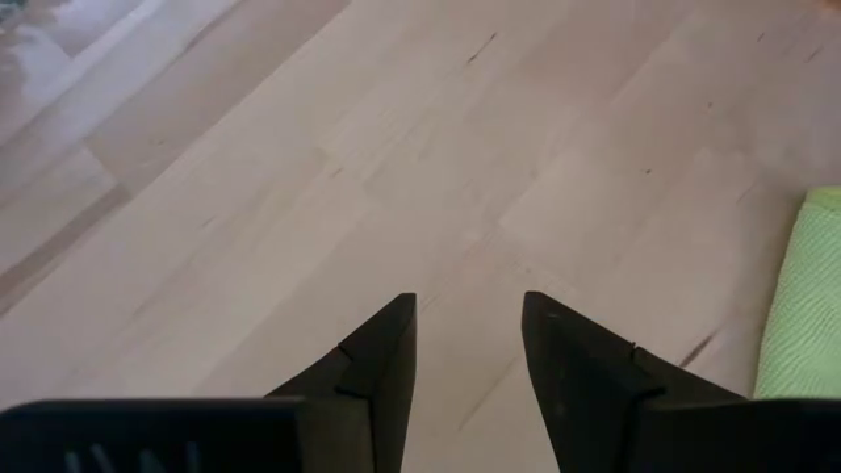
Q: Next target the lime green towel located at (x=798, y=373): what gripper-frame move gets the fingertips there?
[1] right 0.14 m, down 0.05 m and forward 0.04 m [2] right 0.14 m, up 0.05 m and forward 0.04 m [3] left 0.14 m, up 0.05 m and forward 0.04 m [4] left 0.14 m, down 0.05 m and forward 0.04 m
A: [1]
